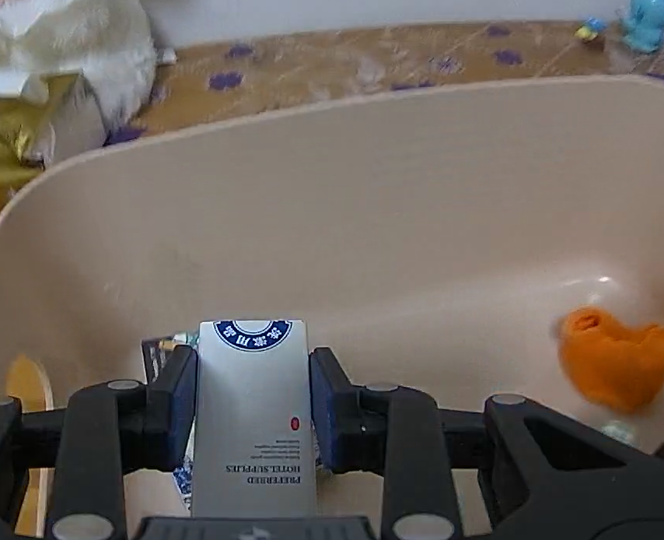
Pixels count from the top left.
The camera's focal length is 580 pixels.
Query: Tell me the distance from the viewpoint to the spot at (243, 460). Reply in plain English.
Result: Looks like 13.1cm.
Query: depth from camera for the spot at (135, 454)
Reply in plain English.
Result: The spot at (135, 454) sits about 9.9cm away.
Query: Which one is farther, camera-wise: the spot at (61, 471) or the spot at (292, 278)? Reply in plain English.
Result: The spot at (292, 278) is more distant.
Query: When you look at this photo, can you tell me which of the two, the spot at (514, 289) or the spot at (59, 29), is positioned farther away from the camera that took it? Reply in plain English.
Result: The spot at (59, 29) is farther.
Query: Not the pixel distance, the real one: how far is the spot at (514, 289) from the spot at (292, 278)? Reply in plain English.
Result: Looks like 11.6cm.
Query: Distance of the spot at (308, 12) from the lens? Reply in plain English.
Result: Close to 50.9cm.
